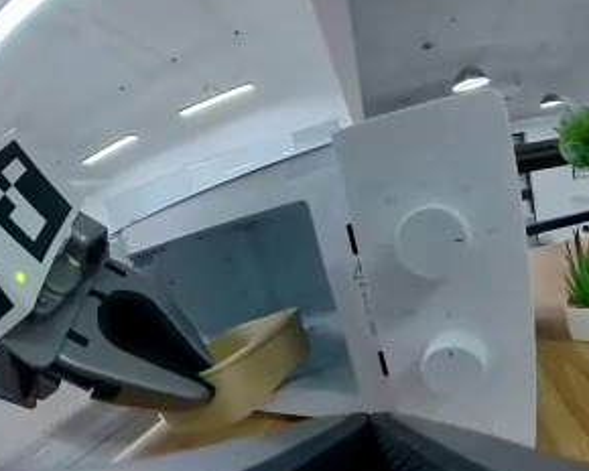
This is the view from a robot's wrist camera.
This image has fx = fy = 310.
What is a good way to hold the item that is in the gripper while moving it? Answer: Firmly by its side wall, keeping it level
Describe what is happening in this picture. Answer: A robotic gripper holds a tan, open-topped container by its rim at the opening of a white microwave with two round knobs, with green plants off to the right.
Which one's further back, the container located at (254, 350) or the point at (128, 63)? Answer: point at (128, 63)
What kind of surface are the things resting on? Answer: A wooden tabletop
